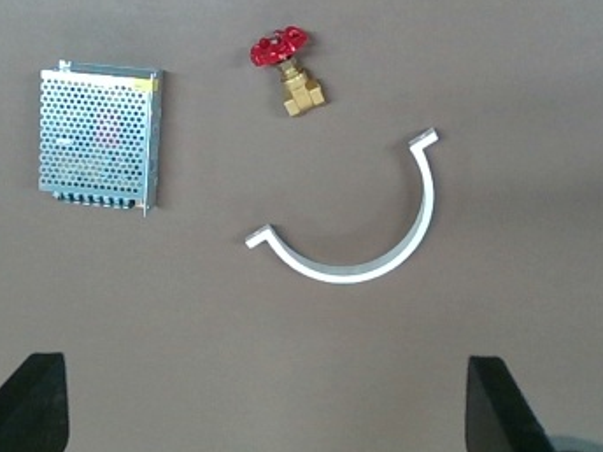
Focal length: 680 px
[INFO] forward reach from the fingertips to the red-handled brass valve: 42.2 centimeters
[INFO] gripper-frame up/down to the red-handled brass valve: 9.9 centimeters up
